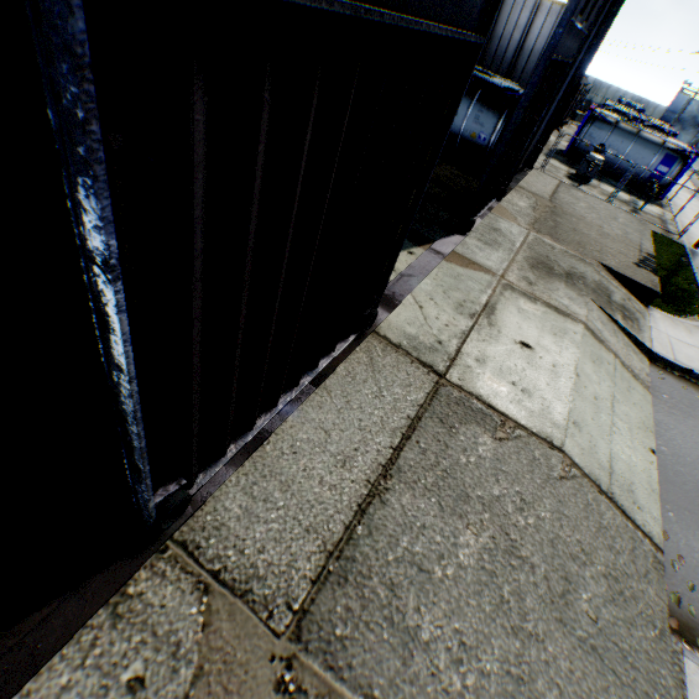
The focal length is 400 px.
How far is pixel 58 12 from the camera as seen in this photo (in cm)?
122

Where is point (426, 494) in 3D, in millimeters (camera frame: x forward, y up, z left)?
(5177, -1881, -1007)

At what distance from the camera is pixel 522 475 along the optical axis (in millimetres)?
5787

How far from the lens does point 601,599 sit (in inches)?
197

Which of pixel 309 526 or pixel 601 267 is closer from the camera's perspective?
pixel 309 526

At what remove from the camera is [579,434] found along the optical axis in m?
6.83

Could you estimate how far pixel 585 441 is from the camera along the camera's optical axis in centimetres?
683

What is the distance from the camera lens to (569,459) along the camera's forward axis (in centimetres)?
631

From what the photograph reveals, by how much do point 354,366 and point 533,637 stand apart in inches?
159

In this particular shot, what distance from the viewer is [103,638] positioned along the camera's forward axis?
348 centimetres

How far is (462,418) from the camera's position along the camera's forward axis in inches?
246

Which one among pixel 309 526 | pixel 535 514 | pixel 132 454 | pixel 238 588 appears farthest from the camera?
pixel 535 514

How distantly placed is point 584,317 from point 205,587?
9.80m

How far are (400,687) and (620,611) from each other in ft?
10.7

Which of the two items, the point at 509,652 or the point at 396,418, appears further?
the point at 396,418

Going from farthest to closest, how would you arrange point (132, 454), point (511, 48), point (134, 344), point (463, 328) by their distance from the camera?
point (511, 48) → point (463, 328) → point (132, 454) → point (134, 344)

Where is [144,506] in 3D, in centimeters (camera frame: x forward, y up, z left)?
(370, -142, 185)

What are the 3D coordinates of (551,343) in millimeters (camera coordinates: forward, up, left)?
(8466, 137, -4404)

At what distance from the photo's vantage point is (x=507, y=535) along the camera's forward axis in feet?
16.6

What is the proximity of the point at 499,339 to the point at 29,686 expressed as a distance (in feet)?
25.8

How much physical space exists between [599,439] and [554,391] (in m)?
1.12

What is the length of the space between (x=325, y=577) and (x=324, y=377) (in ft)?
8.75

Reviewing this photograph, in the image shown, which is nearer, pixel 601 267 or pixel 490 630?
pixel 490 630
